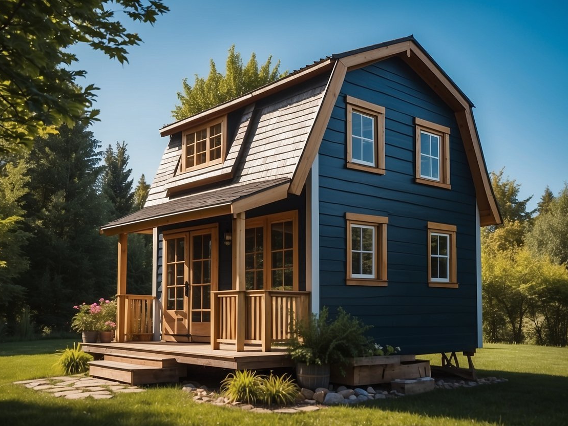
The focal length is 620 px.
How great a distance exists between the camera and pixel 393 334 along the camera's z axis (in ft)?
38.2

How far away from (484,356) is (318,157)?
34.4ft

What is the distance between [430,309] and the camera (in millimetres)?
12531

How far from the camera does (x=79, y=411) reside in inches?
294

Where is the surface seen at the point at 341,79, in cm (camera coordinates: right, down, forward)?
(100, -234, 1084)

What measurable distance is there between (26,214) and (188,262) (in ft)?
58.9

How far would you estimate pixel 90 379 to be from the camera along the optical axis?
1069cm

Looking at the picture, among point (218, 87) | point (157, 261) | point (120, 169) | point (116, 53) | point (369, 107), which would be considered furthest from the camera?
point (120, 169)

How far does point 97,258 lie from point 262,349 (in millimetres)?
21466

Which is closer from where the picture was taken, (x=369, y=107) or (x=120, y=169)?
(x=369, y=107)

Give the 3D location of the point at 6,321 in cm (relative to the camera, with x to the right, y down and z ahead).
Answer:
(-1213, 473, 2699)

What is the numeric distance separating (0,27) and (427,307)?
910cm

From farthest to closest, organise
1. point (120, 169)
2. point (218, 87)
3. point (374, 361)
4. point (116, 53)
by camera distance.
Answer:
point (120, 169) > point (218, 87) > point (374, 361) > point (116, 53)

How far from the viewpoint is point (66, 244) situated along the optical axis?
2780cm

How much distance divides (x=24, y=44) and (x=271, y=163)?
5.10 m

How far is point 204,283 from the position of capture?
41.8ft

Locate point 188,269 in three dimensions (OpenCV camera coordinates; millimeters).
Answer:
(-2025, 1192, 13146)

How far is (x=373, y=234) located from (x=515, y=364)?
7.00m

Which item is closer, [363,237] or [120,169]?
[363,237]

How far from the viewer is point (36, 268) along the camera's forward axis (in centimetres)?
2815

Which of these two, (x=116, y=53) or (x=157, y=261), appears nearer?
(x=116, y=53)

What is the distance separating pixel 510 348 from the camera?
853 inches

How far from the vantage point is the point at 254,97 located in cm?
1224
